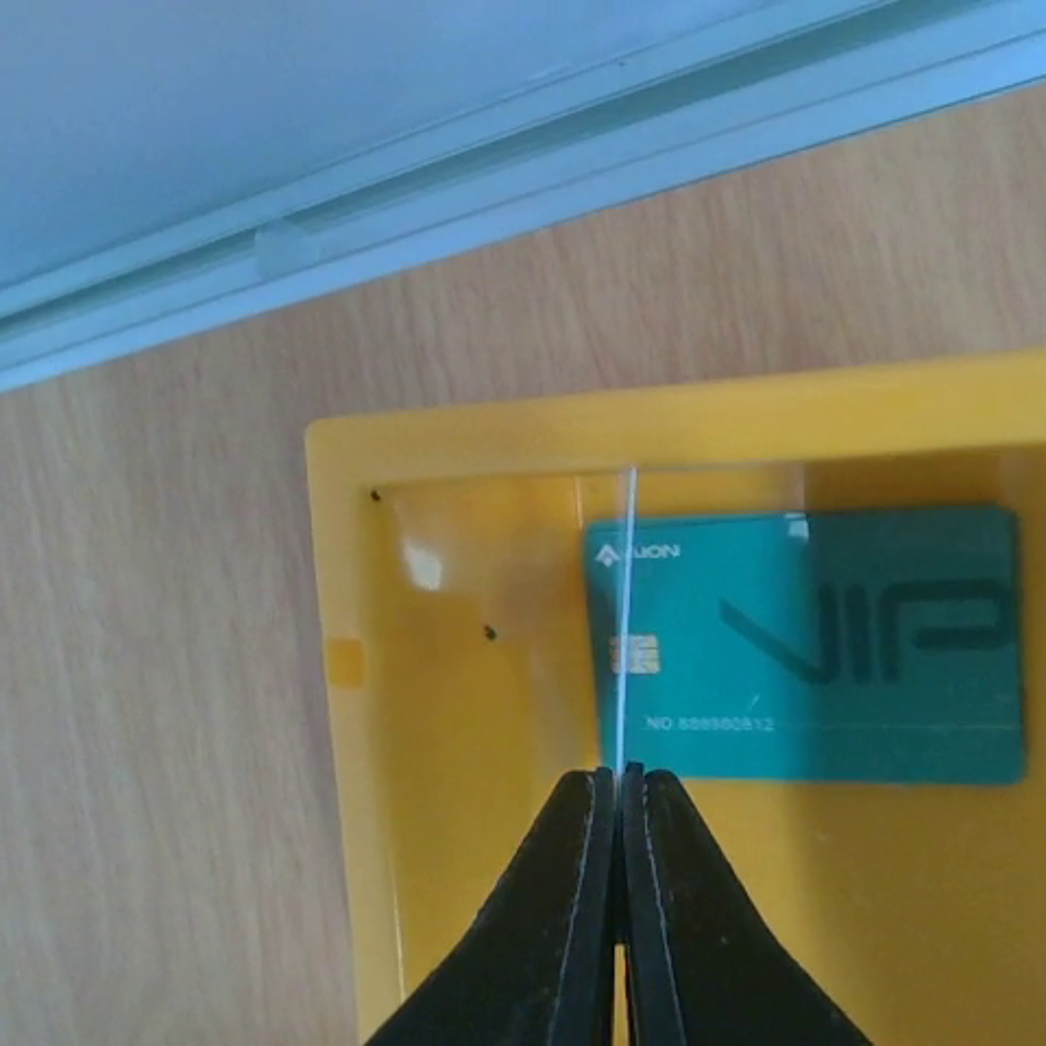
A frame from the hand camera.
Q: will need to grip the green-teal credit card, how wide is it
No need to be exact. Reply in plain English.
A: About 5 centimeters, judging by the image.
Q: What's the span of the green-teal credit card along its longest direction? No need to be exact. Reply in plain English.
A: Somewhere around 9 centimeters.
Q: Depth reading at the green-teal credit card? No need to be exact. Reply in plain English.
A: Approximately 17 centimeters.
